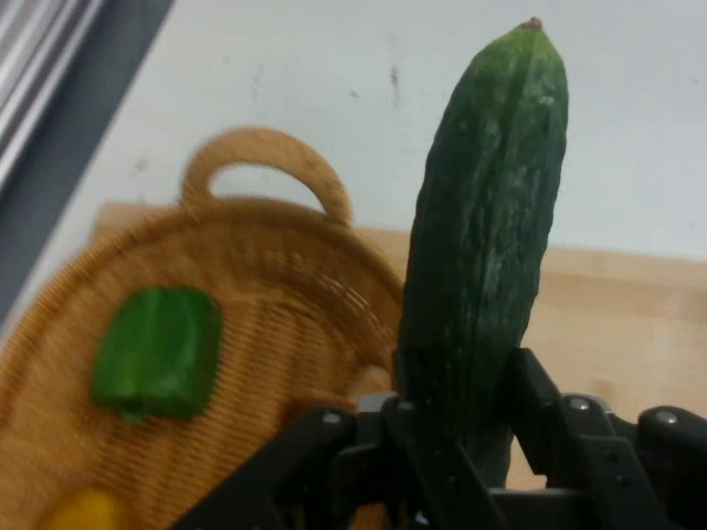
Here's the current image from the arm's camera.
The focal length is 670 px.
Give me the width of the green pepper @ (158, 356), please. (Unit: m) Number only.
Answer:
0.069
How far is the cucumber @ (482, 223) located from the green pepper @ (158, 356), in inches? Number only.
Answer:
11.0
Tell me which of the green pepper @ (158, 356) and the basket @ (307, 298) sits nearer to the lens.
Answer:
green pepper
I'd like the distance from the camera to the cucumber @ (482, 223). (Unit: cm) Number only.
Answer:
15.3
